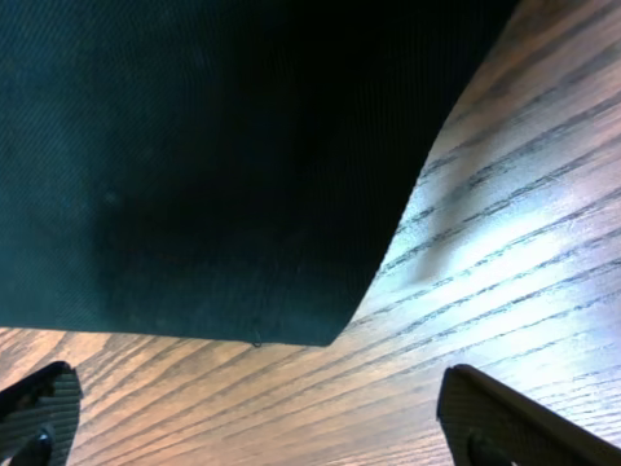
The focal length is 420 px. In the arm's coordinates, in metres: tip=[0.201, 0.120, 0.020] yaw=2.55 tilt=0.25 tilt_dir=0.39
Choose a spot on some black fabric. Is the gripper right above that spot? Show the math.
Black fabric: pixel (137, 161)
Going straight down, the gripper lands at: (267, 327)
Offset right in the image ≈ -0.031 m
Offset up in the image ≈ 0.041 m
Image right, in the arm's axes = (cos(yaw), sin(yaw)) = (cos(2.55), sin(2.55)) = (-0.830, 0.558)
Image up, in the arm's axes = (-sin(yaw), cos(yaw)) = (-0.558, -0.830)
Move = offset right · image right + offset up · image up = -0.031 · (-0.830, 0.558) + 0.041 · (-0.558, -0.830) = (0.003, -0.051) m
Goal = tip + move = (0.201, 0.120) + (0.003, -0.051) = (0.204, 0.069) m
Length of the move = √(0.003² + (-0.051)²) = 0.051 m
Lined up (within 0.02 m)? 0.051 ≥ 0.02, so no
